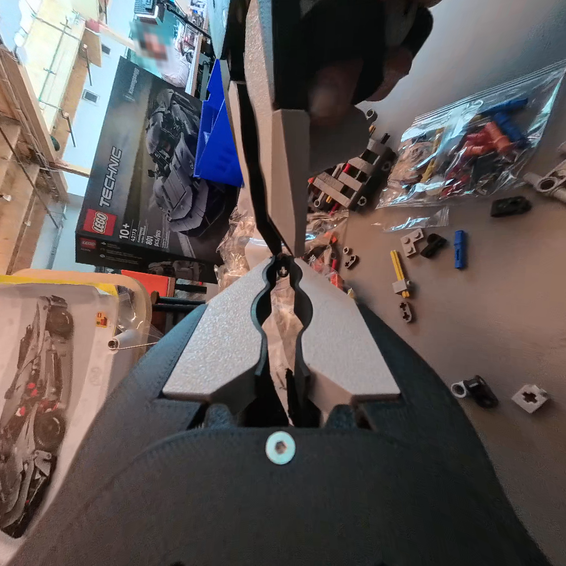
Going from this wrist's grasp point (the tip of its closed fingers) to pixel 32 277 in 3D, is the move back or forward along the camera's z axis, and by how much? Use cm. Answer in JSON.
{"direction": "forward", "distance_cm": 14.4}

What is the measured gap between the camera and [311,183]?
25.3cm

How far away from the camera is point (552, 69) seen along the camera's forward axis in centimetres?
12.6

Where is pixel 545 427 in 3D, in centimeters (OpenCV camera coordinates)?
(12.1, 6.7, 11.0)

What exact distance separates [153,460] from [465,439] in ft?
0.222

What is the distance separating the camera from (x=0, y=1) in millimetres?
2605

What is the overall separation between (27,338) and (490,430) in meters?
0.434

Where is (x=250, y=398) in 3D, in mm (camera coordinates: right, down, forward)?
(-10, 37, 75)

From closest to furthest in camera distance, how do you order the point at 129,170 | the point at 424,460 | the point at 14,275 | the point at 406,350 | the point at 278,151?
the point at 424,460, the point at 406,350, the point at 278,151, the point at 14,275, the point at 129,170

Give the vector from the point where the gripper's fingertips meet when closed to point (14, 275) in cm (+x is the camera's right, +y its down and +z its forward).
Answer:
(-33.6, 0.6, 14.5)

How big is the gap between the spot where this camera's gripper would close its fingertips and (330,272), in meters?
0.098

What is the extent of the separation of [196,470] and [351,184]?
225mm

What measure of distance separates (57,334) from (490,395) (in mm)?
391

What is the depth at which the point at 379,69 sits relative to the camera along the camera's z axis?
102 millimetres

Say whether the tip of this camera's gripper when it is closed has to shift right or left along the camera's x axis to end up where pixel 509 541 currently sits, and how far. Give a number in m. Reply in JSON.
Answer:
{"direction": "right", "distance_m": 0.039}

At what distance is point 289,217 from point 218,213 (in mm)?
448

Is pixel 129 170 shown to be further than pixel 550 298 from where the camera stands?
Yes

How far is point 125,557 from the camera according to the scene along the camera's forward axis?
37 millimetres

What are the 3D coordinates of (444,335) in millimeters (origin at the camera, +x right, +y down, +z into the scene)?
(102, 33, 150)

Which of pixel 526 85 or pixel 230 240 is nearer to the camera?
pixel 526 85

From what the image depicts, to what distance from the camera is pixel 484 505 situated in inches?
1.76

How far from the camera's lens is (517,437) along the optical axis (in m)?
0.117

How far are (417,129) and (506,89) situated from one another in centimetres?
5.2

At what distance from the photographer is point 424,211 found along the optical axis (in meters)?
0.173

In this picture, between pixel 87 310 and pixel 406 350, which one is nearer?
pixel 406 350

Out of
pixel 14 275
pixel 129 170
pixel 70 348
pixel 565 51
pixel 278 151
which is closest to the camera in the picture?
pixel 278 151

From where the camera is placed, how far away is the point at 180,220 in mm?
472
